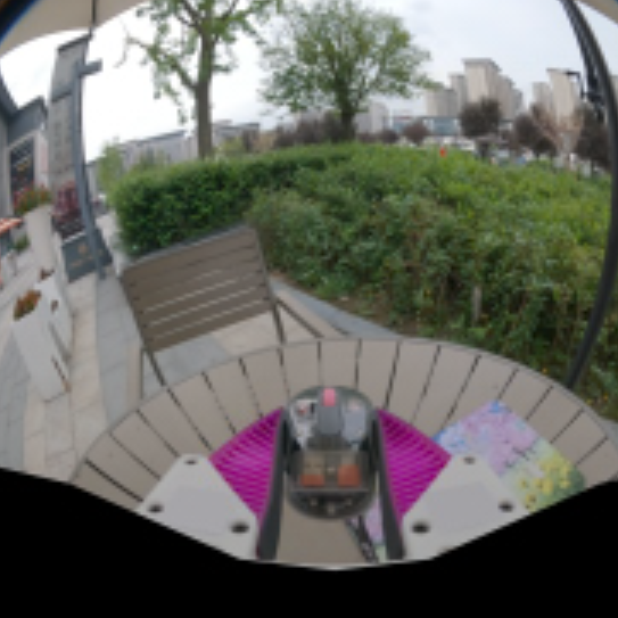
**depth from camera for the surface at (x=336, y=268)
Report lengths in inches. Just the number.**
94.1

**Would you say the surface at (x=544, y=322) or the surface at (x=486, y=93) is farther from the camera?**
surface at (x=486, y=93)

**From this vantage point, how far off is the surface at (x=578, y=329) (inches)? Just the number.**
38.9

